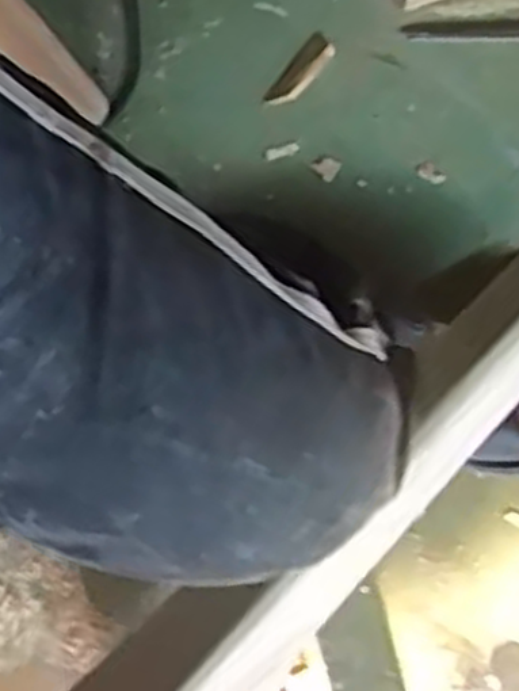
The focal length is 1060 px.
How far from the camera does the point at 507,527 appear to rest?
837 mm

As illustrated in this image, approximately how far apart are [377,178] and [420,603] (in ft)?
1.086

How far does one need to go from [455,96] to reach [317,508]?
605 mm

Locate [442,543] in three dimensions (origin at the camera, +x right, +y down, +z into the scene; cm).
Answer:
(14.0, 15.0, 83.8)

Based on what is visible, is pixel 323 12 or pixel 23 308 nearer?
pixel 23 308

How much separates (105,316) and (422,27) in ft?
2.111

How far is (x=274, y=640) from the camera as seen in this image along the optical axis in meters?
0.423

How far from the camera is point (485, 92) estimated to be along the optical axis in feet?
2.785

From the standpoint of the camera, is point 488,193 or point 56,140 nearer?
point 56,140

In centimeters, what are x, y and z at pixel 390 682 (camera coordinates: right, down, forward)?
(9.9, 24.9, 83.4)

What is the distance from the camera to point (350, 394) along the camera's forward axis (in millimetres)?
336

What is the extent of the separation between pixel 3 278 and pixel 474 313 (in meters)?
0.222

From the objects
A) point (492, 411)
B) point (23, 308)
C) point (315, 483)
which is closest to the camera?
point (23, 308)

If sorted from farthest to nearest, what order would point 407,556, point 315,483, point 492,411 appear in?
point 407,556 → point 492,411 → point 315,483

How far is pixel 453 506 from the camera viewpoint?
837 mm

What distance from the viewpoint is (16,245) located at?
28.4 centimetres

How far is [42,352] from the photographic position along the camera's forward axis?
289 millimetres

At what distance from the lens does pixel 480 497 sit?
0.834m

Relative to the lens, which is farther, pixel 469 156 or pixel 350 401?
pixel 469 156

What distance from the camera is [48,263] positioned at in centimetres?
28.8

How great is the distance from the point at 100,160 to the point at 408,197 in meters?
0.573

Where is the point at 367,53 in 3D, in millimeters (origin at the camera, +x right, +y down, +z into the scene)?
(89, -240, 853)
